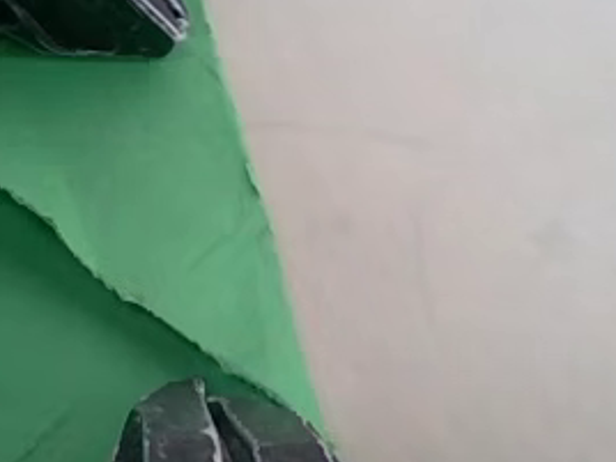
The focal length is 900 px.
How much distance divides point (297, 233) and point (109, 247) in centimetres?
2.9

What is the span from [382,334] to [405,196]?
0.024 m

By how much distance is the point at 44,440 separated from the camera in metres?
0.098

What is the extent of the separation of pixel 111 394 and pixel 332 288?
3.7 cm

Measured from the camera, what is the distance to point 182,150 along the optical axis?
0.407 feet

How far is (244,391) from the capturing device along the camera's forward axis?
10.5 cm

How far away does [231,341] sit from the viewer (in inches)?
4.24

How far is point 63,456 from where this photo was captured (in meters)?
0.097

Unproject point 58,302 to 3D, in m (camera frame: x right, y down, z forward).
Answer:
(-0.030, 0.009, 0.107)

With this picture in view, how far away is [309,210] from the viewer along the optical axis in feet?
0.430

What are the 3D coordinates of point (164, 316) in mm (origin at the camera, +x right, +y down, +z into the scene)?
(-17, 10, 108)

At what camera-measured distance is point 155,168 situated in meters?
0.121

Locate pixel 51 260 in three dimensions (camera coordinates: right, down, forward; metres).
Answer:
(-0.032, 0.004, 0.108)

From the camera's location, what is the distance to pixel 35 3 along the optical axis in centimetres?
11.3

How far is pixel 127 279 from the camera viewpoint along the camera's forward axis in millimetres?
109

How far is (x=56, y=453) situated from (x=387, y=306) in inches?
1.98

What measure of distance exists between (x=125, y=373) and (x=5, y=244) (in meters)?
0.023
